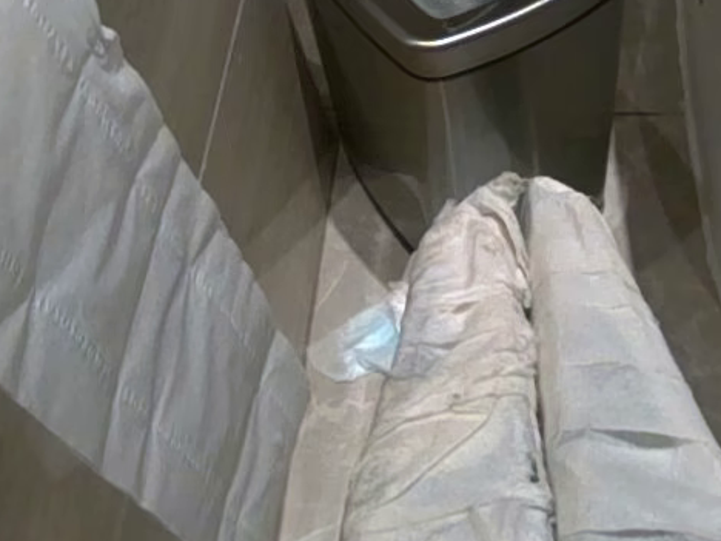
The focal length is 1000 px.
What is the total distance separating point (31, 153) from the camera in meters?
0.23

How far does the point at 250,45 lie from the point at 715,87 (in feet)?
1.32

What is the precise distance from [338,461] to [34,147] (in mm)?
588

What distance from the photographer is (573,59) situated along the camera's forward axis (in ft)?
2.15

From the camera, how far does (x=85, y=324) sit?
261 millimetres

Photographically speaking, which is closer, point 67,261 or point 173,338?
point 67,261

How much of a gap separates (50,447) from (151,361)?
0.496ft

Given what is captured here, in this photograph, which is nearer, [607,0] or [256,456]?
[256,456]

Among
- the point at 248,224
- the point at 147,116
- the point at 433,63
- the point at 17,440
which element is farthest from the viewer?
the point at 248,224

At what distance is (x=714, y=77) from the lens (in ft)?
2.73

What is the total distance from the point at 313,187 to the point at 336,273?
0.08 metres

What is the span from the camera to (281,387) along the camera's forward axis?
43.0 centimetres

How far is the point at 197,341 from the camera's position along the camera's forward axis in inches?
13.34

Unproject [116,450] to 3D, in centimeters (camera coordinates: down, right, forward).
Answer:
(5.0, -6.8, 28.2)

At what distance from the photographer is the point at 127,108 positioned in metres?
0.28

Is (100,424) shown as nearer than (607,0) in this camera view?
Yes

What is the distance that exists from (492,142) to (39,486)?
397mm

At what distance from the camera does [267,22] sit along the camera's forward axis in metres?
0.73

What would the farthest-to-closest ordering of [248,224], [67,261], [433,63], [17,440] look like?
[248,224] > [433,63] > [17,440] > [67,261]

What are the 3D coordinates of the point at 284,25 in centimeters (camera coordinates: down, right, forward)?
(-18.8, -5.9, 77.2)

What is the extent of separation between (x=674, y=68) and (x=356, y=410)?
0.46 metres

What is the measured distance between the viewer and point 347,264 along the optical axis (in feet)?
2.91

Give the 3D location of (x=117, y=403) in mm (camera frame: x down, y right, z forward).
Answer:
(37, -68, 282)
